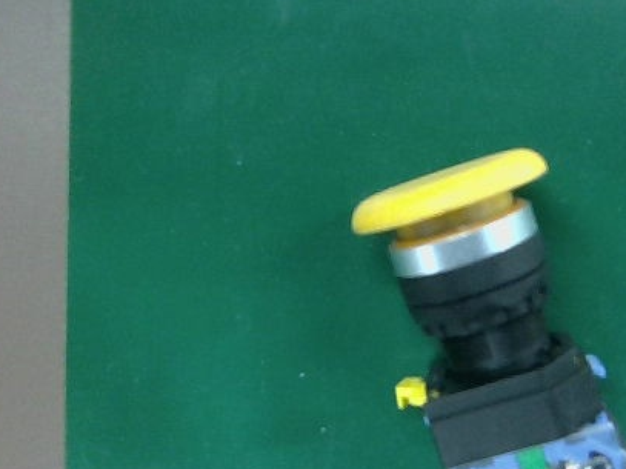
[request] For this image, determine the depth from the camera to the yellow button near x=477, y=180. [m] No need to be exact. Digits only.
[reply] 0.14
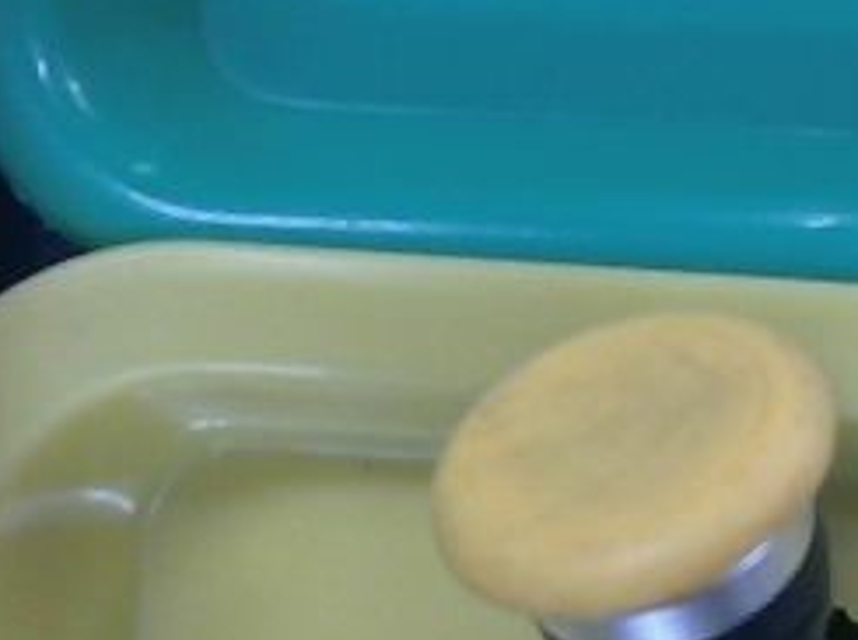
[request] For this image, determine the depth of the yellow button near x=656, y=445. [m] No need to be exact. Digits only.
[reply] 0.15
